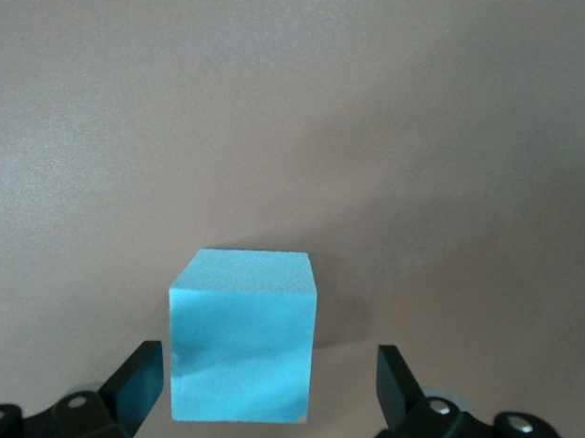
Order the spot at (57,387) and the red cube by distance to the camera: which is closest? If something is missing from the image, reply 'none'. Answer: none
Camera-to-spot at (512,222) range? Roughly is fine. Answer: 21 cm from the camera.
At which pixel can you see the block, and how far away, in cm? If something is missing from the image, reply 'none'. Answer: (244,334), 15 cm
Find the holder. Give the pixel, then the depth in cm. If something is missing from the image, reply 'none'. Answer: none
